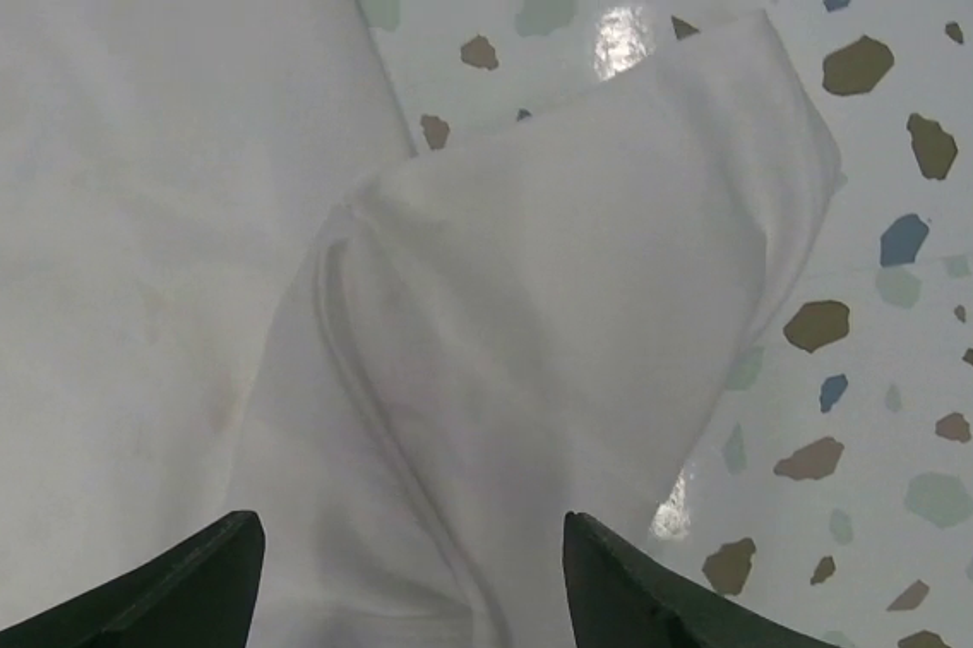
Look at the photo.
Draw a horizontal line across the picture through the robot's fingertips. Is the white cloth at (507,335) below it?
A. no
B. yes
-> A
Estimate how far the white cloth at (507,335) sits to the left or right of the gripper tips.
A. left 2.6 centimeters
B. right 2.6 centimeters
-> B
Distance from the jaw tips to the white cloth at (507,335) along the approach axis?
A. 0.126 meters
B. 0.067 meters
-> B
